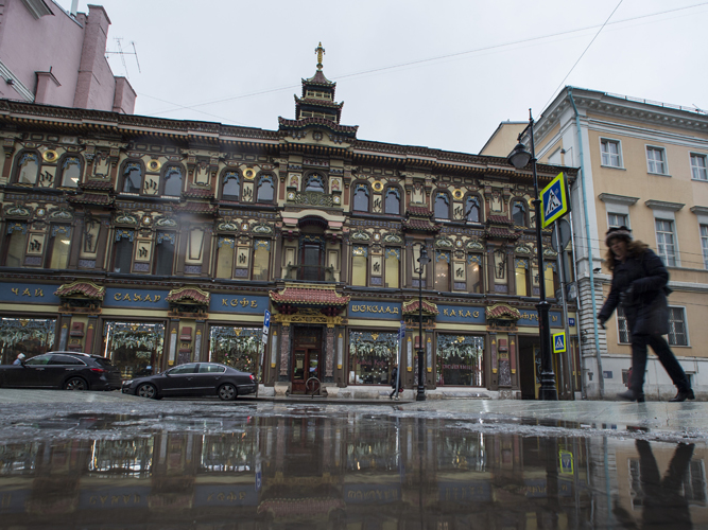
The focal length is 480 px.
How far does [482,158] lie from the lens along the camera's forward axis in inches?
989

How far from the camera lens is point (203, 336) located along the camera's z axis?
841 inches

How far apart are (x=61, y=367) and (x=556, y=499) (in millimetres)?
17181

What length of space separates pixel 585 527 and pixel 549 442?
2.25 m

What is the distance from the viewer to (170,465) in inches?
101

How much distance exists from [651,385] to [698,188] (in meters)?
11.8

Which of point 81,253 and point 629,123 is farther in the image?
point 629,123

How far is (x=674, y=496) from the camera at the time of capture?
1.74m

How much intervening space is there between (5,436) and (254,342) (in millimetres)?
18360

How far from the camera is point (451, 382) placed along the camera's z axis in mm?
22445

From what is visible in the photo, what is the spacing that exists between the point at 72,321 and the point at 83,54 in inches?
692

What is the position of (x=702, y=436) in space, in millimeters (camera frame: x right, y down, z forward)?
(2683, 1319, 3627)

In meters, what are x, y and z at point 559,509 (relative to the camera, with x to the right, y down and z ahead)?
(0.73, 0.87, 1.69)

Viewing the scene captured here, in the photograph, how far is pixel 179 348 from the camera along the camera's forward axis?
21.1 metres

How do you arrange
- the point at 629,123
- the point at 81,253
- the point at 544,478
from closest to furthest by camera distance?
the point at 544,478 < the point at 81,253 < the point at 629,123

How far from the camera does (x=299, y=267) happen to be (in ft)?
74.2

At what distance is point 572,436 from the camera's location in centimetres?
391

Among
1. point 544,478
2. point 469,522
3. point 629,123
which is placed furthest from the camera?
point 629,123

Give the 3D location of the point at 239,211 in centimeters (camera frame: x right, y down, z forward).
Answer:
(-534, -252, 2300)

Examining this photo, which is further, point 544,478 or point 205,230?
point 205,230

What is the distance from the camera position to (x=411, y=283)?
2331 cm

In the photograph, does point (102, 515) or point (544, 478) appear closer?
point (102, 515)

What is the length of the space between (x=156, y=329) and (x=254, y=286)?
4.48m
